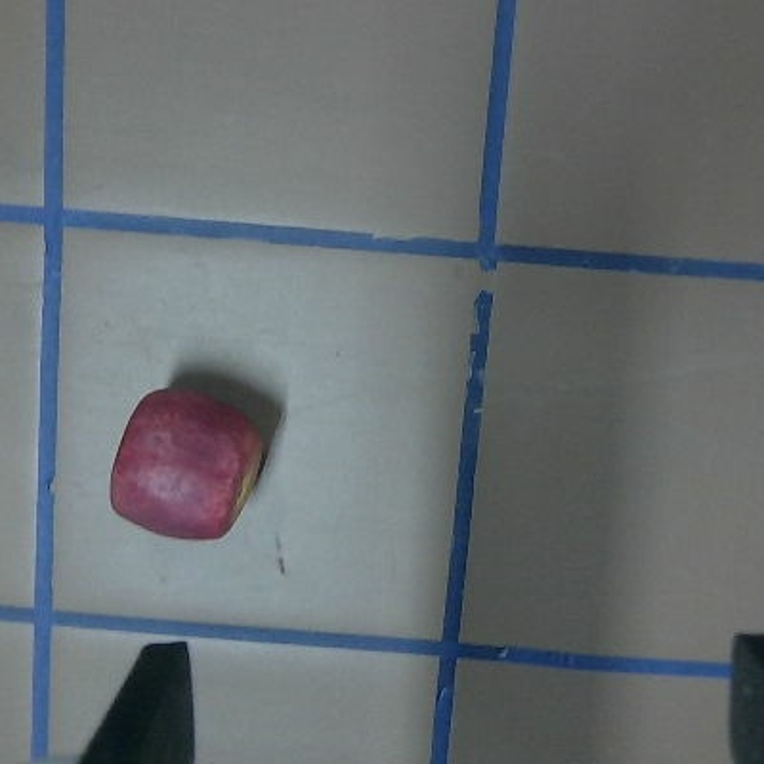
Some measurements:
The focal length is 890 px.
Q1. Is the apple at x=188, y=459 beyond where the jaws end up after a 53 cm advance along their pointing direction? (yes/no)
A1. no

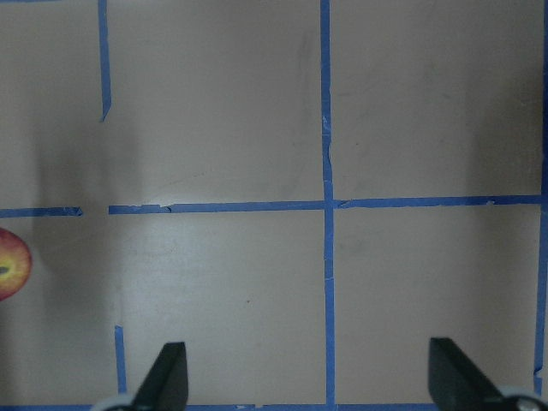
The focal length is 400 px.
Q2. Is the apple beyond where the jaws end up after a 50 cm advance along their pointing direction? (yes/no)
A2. no

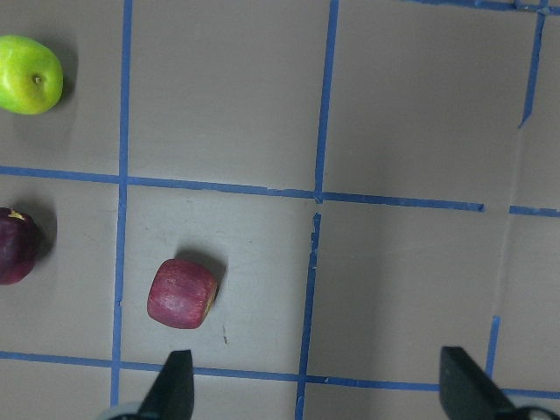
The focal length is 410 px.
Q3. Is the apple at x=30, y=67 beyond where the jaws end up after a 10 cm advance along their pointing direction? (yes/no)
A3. yes

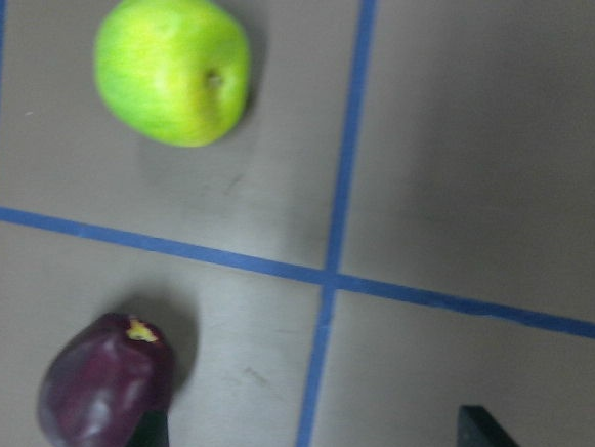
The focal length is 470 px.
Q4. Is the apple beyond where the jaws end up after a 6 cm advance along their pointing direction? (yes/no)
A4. yes

